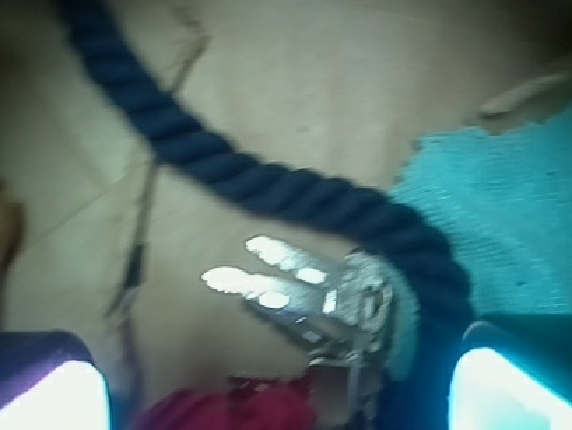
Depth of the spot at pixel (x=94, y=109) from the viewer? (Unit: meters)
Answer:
0.145 m
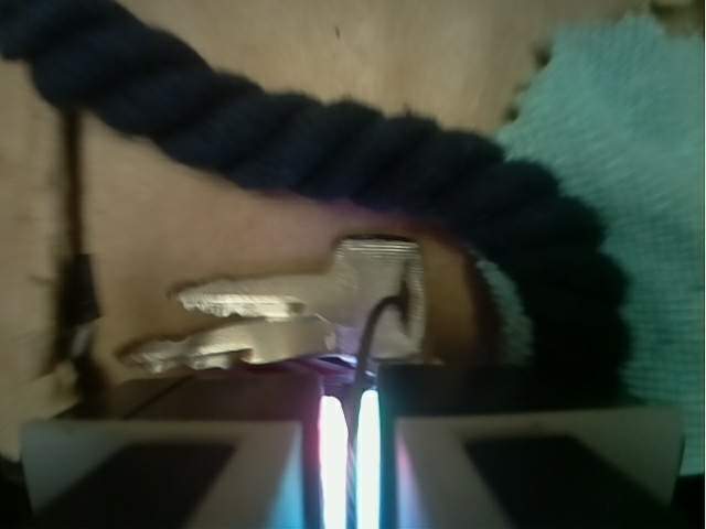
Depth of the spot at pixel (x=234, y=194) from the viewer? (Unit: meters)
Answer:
0.070 m
